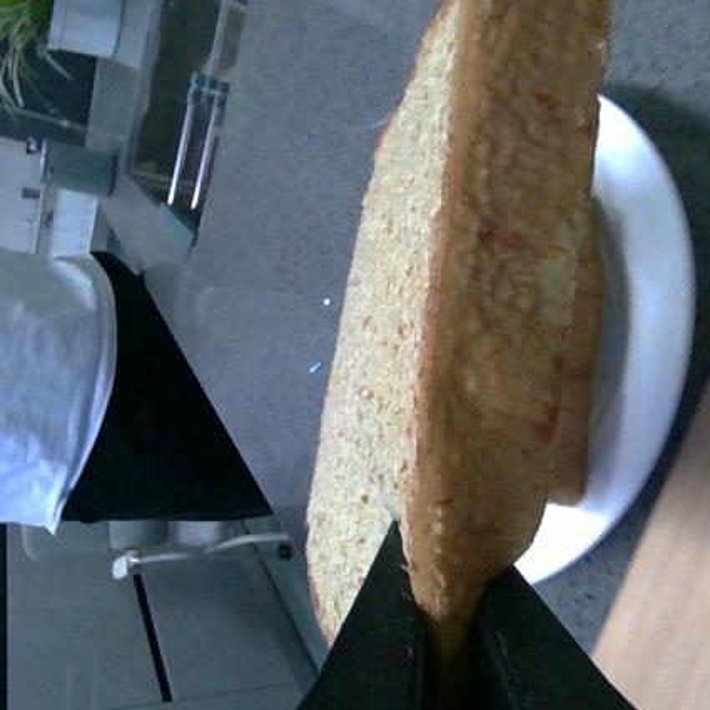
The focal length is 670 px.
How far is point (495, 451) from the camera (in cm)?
7.4
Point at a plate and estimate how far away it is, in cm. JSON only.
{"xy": [649, 299], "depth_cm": 19.3}
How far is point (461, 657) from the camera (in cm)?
7.5
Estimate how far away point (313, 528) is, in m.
0.16
